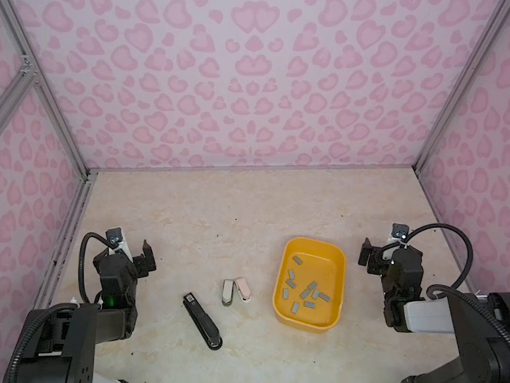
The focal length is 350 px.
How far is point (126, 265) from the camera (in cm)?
72.7
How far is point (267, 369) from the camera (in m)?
0.82
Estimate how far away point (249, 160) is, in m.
1.25
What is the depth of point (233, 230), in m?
1.07
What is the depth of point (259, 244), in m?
1.04
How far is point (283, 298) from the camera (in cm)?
92.5
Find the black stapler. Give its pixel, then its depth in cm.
(207, 327), 84.8 cm
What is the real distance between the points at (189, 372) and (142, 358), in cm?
11.8
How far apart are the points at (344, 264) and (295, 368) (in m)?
0.29
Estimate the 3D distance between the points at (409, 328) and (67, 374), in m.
0.60
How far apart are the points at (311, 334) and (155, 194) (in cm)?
64.5
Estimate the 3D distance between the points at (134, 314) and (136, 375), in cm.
19.0
